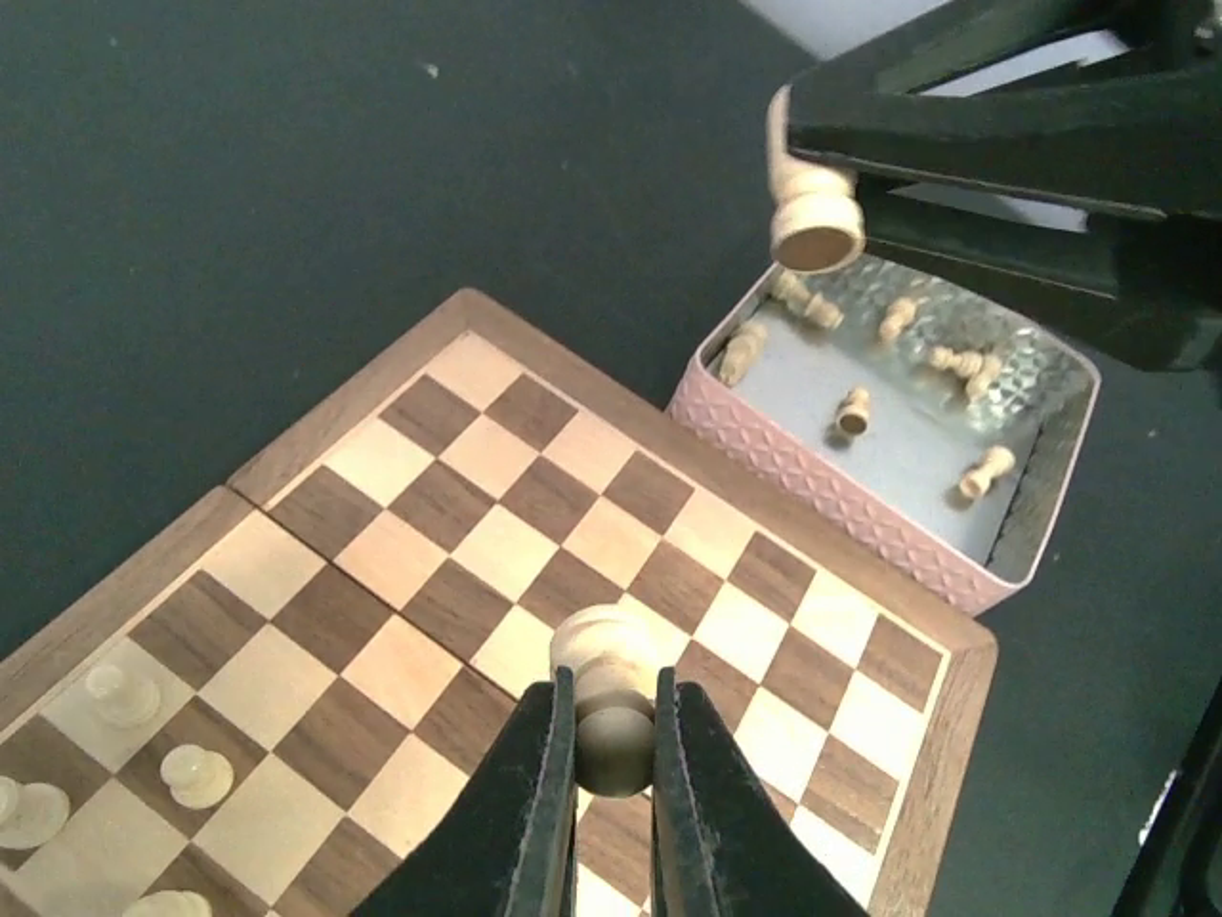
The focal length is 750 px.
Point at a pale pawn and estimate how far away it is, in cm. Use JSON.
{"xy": [35, 810], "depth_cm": 19.9}
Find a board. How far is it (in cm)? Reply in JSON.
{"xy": [482, 488], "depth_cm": 29.6}
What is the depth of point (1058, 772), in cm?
31.5
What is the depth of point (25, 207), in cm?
34.6
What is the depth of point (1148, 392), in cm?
47.4
